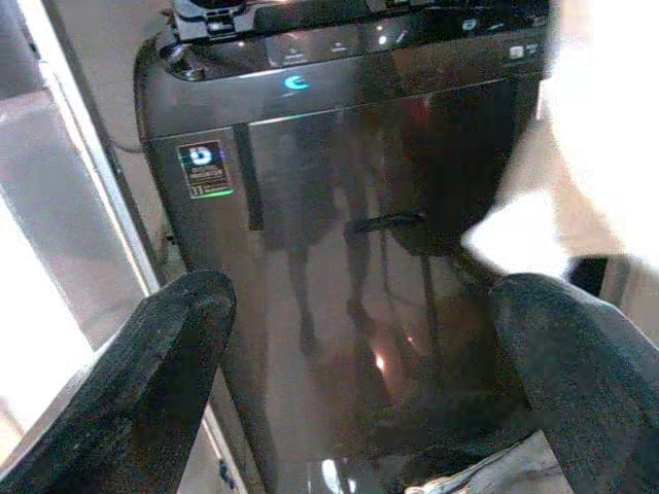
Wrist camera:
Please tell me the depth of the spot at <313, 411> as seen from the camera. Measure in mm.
Approximately 688 mm
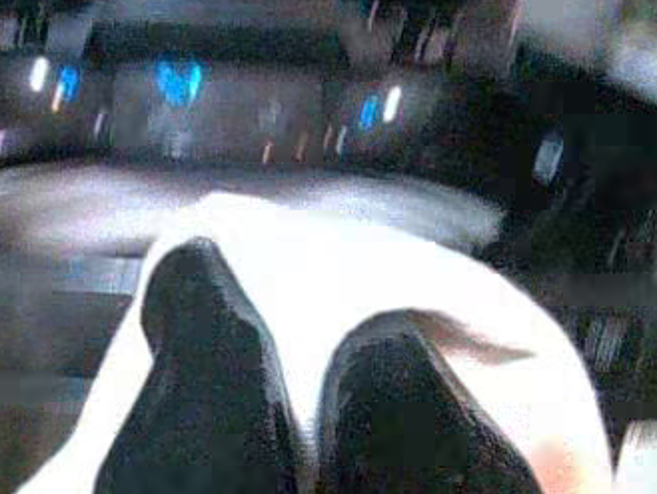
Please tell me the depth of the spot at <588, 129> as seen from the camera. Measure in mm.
Approximately 548 mm
